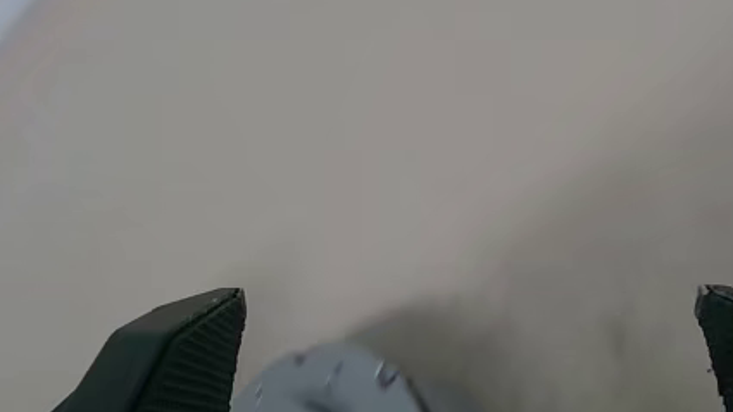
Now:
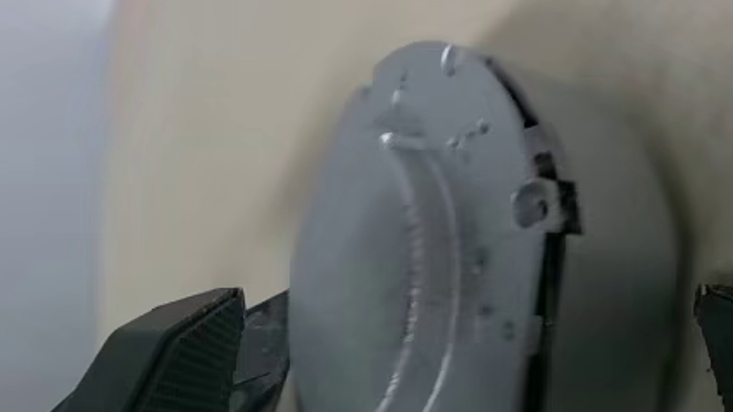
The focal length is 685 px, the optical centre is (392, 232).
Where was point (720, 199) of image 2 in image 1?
out of view
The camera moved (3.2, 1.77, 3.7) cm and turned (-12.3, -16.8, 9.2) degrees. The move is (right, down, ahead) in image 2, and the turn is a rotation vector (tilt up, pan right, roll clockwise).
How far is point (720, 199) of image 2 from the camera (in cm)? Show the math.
In image 1: out of view, so can't triangulate
Estimated depth ≈ 9.8 cm
